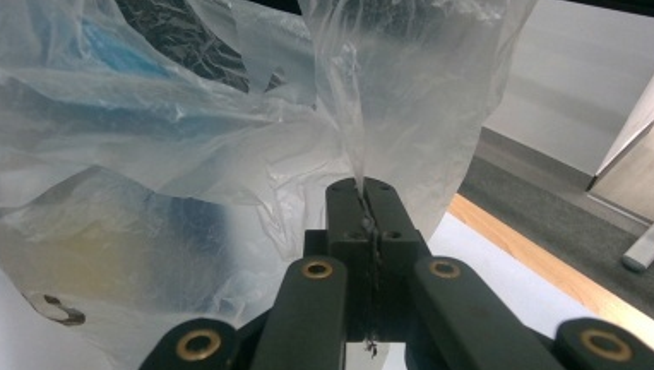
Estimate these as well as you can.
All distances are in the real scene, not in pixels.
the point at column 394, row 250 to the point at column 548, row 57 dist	1686 mm
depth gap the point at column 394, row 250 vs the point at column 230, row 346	23 mm
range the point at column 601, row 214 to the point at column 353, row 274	1701 mm
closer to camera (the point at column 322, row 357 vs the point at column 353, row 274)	the point at column 322, row 357
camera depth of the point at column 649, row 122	1795 mm
